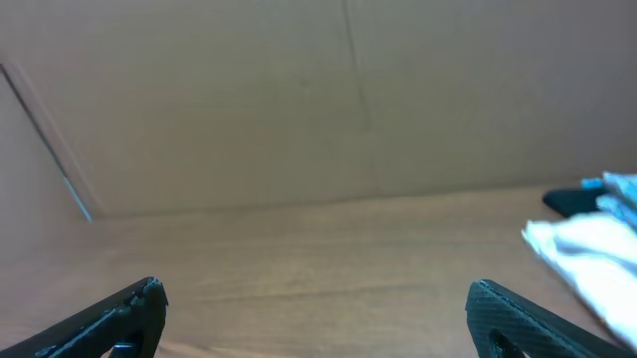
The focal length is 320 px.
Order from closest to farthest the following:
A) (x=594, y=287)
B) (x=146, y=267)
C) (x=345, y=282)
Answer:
(x=594, y=287), (x=345, y=282), (x=146, y=267)

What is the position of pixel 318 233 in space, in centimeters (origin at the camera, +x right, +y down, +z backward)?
(0.6, 9.9, -58.0)

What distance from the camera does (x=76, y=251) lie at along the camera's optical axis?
752 millimetres

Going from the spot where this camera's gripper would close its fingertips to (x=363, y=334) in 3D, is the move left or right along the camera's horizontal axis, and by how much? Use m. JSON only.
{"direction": "right", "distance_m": 0.052}

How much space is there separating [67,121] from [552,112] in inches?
41.15

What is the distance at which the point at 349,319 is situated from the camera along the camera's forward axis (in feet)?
1.223

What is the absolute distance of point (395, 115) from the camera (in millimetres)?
576

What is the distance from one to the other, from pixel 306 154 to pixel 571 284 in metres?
0.462

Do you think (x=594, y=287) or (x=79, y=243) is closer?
(x=594, y=287)

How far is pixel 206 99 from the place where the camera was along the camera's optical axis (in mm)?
661

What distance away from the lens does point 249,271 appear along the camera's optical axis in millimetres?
512

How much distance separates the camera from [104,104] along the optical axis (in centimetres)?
74.3

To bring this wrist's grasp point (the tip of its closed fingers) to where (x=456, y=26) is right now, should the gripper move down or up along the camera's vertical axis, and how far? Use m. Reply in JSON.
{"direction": "up", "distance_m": 0.267}

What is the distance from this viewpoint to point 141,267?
60.8 cm

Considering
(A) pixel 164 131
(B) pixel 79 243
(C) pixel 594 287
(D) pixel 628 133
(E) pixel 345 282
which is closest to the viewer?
(C) pixel 594 287

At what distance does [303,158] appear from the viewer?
2.176 ft

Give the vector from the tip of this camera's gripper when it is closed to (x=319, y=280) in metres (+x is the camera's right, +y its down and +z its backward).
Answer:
(0.006, 0.110, -0.357)

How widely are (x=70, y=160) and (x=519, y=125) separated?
105.6 cm

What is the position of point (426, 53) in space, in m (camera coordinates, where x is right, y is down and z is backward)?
(0.178, -0.201, -0.518)

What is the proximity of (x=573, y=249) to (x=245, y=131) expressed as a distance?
1.852 feet

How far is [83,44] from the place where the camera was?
0.682 metres

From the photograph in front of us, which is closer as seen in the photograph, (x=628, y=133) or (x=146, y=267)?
(x=628, y=133)

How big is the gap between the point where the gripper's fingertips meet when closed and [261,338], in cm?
32.6

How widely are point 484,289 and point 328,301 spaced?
34.7cm

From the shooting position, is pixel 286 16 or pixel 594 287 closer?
pixel 594 287

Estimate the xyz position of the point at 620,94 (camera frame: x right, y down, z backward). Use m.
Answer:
(0.458, -0.124, -0.481)

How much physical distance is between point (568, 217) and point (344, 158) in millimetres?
365
